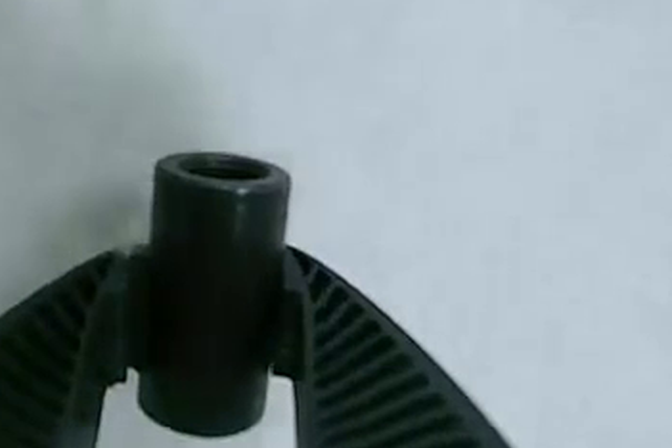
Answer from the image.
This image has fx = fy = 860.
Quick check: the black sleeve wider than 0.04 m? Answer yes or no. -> no
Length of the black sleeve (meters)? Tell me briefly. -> Best guess, 0.041 m.
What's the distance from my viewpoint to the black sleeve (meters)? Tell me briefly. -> Approximately 0.118 m.
